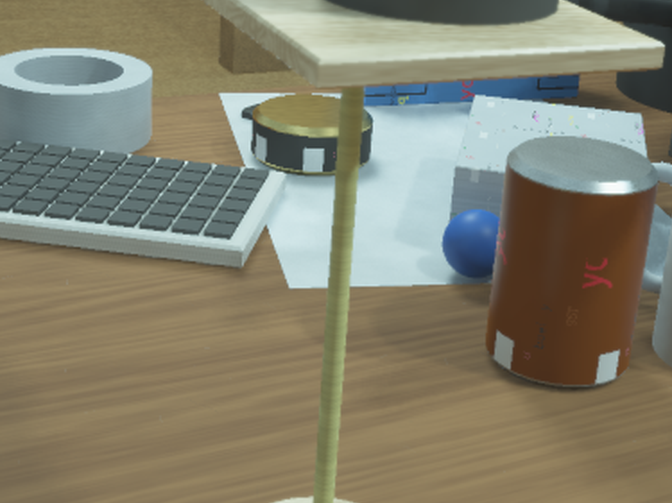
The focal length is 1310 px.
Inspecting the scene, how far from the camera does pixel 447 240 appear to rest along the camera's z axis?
0.750 metres

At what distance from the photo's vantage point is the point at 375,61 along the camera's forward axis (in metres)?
0.328

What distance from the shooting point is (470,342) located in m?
0.689

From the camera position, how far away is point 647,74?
3.603ft

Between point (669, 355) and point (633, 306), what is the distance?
0.167 feet

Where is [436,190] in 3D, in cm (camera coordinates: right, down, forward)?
(6.8, -4.1, 88.9)

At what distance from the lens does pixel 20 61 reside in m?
0.937

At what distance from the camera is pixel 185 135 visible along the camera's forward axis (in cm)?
96.1

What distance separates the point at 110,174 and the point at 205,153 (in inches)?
4.24

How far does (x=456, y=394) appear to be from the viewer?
0.638m

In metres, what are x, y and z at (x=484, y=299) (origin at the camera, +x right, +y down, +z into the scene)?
(0.084, 0.027, 0.738)

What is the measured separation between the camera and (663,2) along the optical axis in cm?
102.7

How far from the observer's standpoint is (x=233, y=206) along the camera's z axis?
794mm

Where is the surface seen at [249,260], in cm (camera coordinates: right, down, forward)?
(-5.0, 0.5, 76.6)
